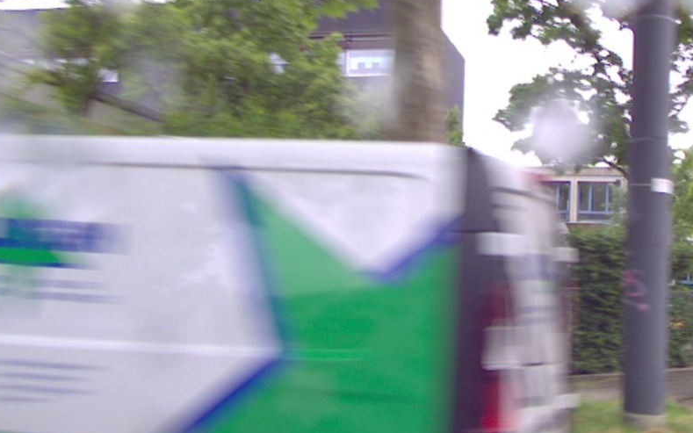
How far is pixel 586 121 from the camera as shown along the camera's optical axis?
17.9m

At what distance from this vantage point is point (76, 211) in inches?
125

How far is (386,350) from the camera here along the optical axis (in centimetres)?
273

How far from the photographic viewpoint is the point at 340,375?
2771 mm

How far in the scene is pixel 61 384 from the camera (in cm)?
310

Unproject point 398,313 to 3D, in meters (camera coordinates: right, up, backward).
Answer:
(0.17, -0.30, -2.75)

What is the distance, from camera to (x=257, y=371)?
2.87 meters

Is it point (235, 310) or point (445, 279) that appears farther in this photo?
point (235, 310)

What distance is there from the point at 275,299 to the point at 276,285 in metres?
0.04

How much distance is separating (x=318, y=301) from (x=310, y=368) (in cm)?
21

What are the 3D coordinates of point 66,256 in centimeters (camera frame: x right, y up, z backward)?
(-97, -14, -317)

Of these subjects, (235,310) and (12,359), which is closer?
(235,310)

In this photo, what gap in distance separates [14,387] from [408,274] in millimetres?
1481

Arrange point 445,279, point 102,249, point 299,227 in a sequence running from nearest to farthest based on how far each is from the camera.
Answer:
point 445,279 < point 299,227 < point 102,249

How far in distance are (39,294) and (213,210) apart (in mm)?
717

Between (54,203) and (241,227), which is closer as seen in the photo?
(241,227)

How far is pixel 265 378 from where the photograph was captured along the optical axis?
2.85 metres

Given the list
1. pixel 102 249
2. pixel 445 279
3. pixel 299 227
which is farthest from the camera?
pixel 102 249

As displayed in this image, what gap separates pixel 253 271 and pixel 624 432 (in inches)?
210

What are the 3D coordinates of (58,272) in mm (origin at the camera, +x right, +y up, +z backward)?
(-996, -197, -3173)

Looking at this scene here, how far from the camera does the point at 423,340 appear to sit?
2.69 m

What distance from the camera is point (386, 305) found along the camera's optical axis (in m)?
2.77

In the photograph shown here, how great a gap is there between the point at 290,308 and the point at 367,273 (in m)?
0.28
